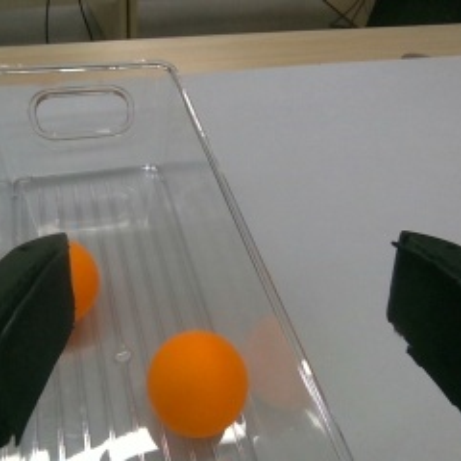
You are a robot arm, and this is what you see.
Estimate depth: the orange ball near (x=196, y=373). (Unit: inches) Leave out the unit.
6.2
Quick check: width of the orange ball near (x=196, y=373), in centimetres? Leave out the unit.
3.8
